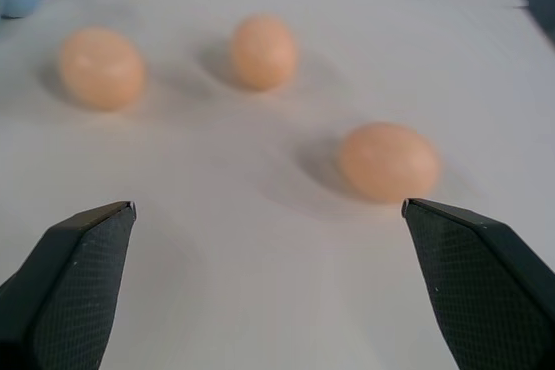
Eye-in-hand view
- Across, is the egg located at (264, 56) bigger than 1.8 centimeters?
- yes
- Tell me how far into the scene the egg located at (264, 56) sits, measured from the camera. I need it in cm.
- 23.2 centimeters
